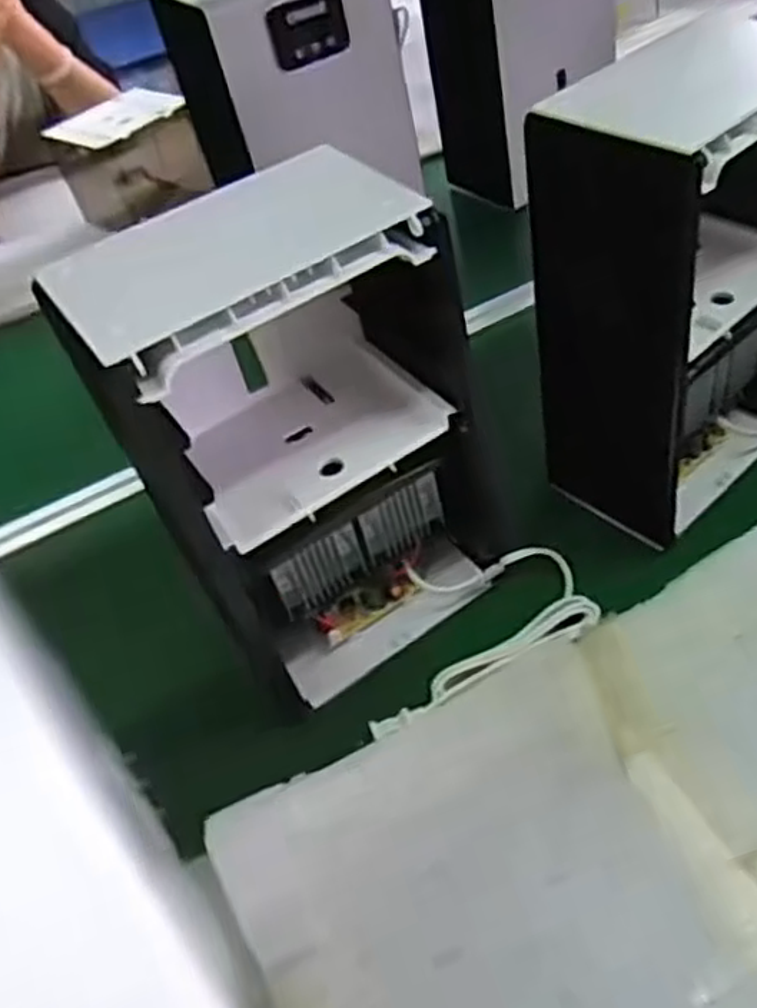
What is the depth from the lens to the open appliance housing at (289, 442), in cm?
62.4
